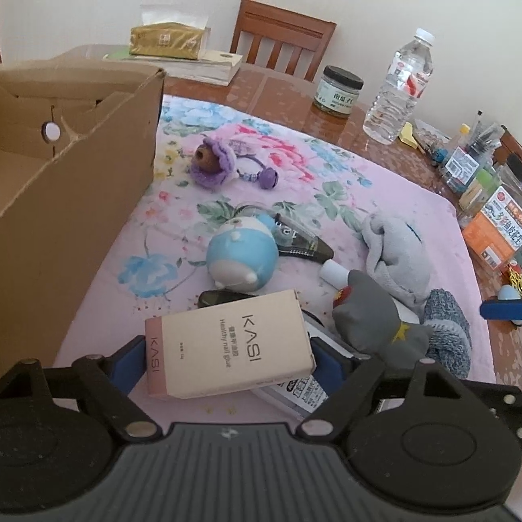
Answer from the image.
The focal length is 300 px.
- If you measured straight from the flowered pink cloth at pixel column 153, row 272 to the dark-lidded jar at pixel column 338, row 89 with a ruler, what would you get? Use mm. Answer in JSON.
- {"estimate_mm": 425}
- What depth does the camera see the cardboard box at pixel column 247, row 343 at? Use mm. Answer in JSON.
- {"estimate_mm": 130}
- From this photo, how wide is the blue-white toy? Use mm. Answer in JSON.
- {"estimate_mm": 45}
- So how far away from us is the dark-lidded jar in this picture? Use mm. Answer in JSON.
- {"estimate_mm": 400}
